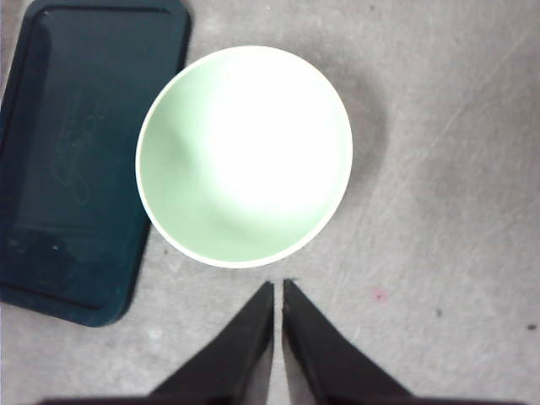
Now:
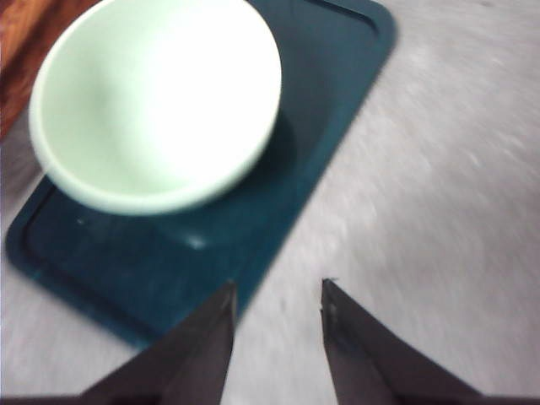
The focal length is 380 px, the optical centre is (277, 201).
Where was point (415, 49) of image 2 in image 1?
[207, 21]
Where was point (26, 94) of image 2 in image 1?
out of view
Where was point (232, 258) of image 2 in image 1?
[116, 229]
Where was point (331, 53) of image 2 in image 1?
[145, 47]
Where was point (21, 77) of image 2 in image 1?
out of view
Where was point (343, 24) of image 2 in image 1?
[148, 19]
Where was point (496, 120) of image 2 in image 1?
hidden
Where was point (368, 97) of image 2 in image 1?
hidden
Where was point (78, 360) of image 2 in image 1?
[36, 337]
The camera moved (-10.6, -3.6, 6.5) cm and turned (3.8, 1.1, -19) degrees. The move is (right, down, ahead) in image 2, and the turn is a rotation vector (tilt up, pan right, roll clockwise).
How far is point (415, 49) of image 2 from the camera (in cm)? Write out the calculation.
Match in image 1: (207, 21)
Lens distortion: small
Corrected for the turn = (207, 21) rotated by (-3.8, -1.1, 19) degrees = (258, 37)
Parallax in x = 258 - 415 = -157 px
Pixels from centre = 258 - 277 = -19 px
Depth = (focal length * move right - pixels from centre * move ahead) / parallax = (380 * (-10.6) - (-19) * 6.5) / (-157) = (-4028 - (-123.5)) / (-157) = -3904.5 / (-157) = 24.9 cm
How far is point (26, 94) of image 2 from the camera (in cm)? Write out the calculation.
Match in image 1: out of view, so can't triangulate
Estimated depth ~ 27.1 cm
